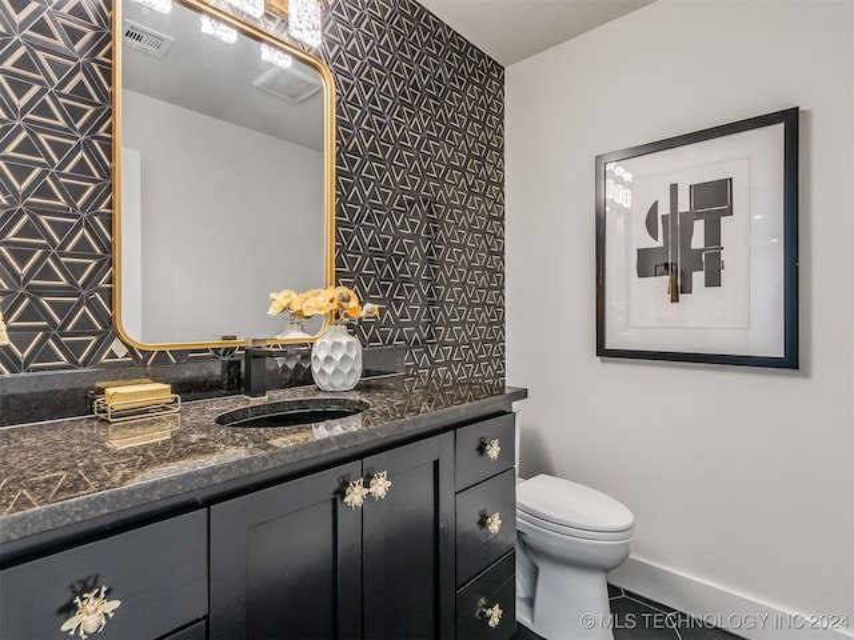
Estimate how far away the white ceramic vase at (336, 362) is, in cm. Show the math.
Opposite edges: (336, 325), (336, 392)
Physical size ≈ 21.1 cm
Apparent size = 392 − 325 = 67 px
Focal length ≈ 460 px
Depth = focal length × physical size ÷ apparent size = 460 × 21.1 ÷ 67 = 144.9 cm
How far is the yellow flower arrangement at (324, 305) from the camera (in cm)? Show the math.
Opposite edges: (268, 306), (382, 306)
Physical size ≈ 36.4 cm
Apparent size = 382 − 268 = 114 px
Depth = focal length × physical size ÷ apparent size = 460 × 36.4 ÷ 114 = 146.9 cm
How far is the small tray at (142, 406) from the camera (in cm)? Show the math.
Opposite edges: (93, 410), (180, 407)
Physical size ≈ 20.2 cm
Apparent size = √((180 − 93)² + (410 − 407)²) = 87 px
Depth = focal length × physical size ÷ apparent size = 460 × 20.2 ÷ 87 = 106.8 cm
